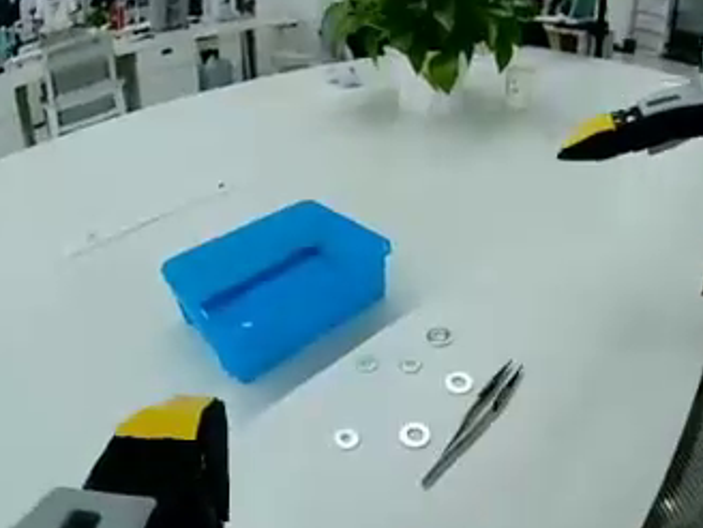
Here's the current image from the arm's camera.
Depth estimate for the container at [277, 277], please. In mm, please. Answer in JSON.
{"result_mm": 427}
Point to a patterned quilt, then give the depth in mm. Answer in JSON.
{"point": null, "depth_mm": null}
